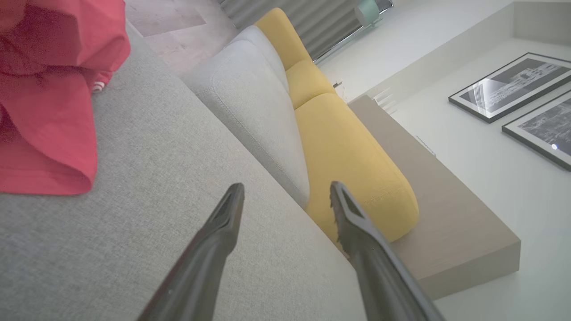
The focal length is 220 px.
**If I'm looking through this camera, how far away is the point at (92, 95)?**
0.20 m

**How far is the point at (402, 167) from where the picture was taken?**
1.15 m

**Do you think the point at (497, 29) or the point at (508, 179) is closer to the camera?**
the point at (508, 179)

**Is the point at (413, 215) less than 2 m away from where the picture was taken?**
yes

